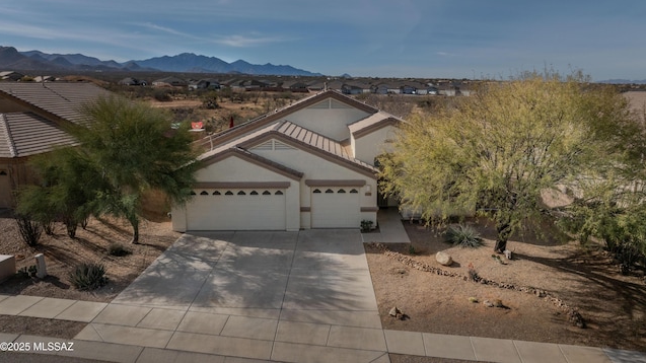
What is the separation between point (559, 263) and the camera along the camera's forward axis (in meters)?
14.9

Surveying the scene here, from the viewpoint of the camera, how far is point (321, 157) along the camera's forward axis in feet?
58.6

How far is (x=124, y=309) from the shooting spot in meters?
11.5

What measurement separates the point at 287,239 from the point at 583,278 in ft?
35.8

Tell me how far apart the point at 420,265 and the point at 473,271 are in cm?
185

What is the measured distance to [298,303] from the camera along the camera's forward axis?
1199 cm

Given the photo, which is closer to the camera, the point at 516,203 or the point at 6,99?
the point at 516,203

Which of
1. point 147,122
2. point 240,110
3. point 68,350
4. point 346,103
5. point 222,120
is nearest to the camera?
point 68,350

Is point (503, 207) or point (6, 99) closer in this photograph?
point (503, 207)

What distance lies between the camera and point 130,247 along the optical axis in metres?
15.9

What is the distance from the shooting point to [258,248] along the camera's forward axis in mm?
16132

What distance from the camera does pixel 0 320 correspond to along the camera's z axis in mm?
10766

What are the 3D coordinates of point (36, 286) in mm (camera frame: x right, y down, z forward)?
(-8999, 3290, 12664)

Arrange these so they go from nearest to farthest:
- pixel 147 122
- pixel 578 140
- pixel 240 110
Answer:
pixel 578 140 → pixel 147 122 → pixel 240 110

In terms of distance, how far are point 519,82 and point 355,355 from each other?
10.6 metres

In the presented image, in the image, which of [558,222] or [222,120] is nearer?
[558,222]

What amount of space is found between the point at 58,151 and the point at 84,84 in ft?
85.6

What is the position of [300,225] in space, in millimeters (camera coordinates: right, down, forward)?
(-1000, 1976, 18082)

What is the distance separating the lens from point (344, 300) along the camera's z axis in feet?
40.0

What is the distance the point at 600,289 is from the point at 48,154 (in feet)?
68.0

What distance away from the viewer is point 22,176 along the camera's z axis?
19.9 m

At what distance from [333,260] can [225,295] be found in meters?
4.36

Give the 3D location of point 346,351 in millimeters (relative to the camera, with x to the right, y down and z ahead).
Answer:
(567, 4128, 9809)
